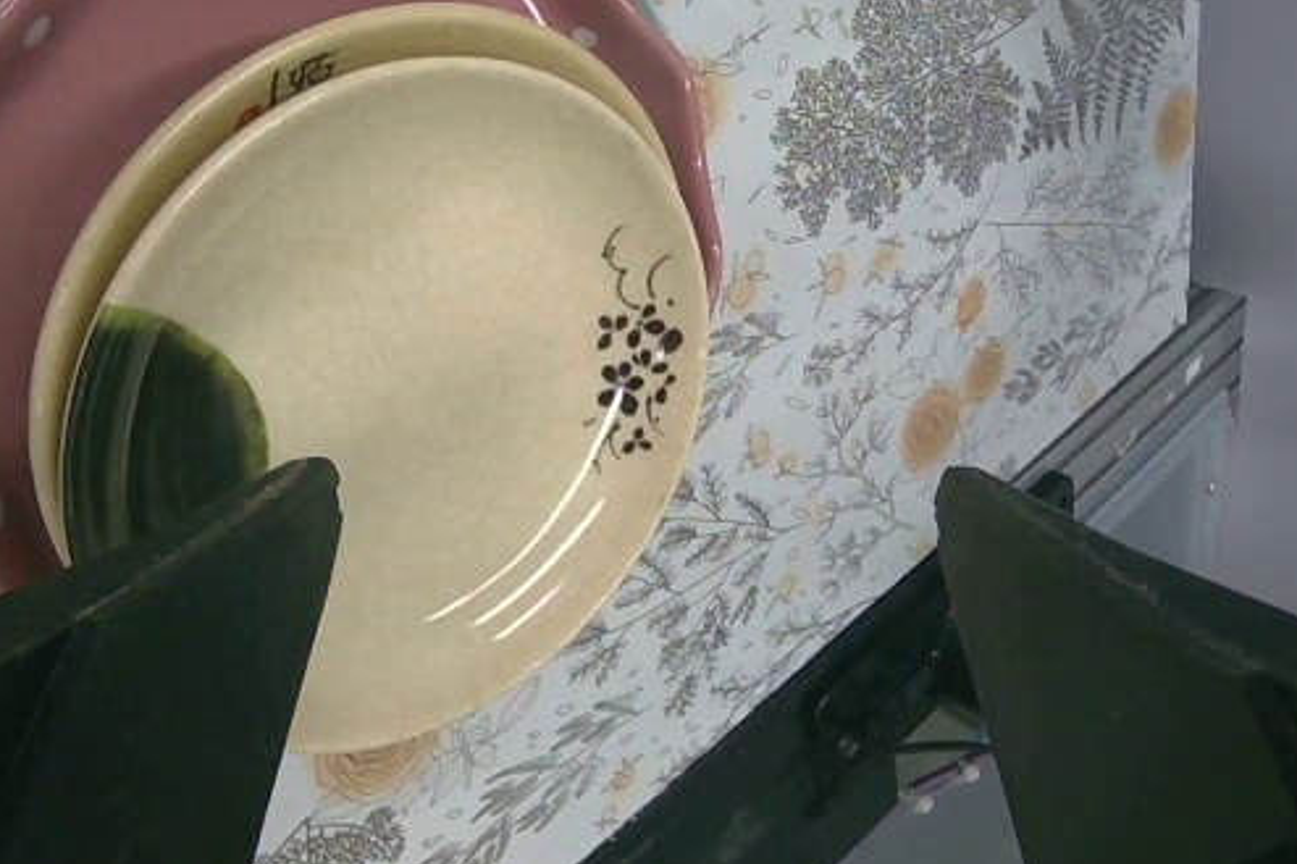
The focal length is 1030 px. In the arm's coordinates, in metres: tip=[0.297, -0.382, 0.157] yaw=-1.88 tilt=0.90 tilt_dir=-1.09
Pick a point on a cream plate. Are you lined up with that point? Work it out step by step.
Cream plate: at (376, 38)
Going straight down, the gripper lands at: (357, 359)
Error right in the image ≈ -0.001 m
Error up in the image ≈ 0.063 m
Image right, in the arm's axes = (cos(yaw), sin(yaw)) = (cos(-1.88), sin(-1.88)) = (-0.304, -0.953)
Image up, in the arm's axes = (-sin(yaw), cos(yaw)) = (0.953, -0.304)
Move = error right × image right + error up × image up = -0.001 × (-0.304, -0.953) + 0.063 × (0.953, -0.304) = (0.060, -0.018) m
New position = tip + move = (0.297, -0.382) + (0.060, -0.018) = (0.357, -0.400) m
Length of the move = √(0.060² + (-0.018)²) = 0.063 m
Lined up (within 0.02 m)? 0.063 ≥ 0.02, so no
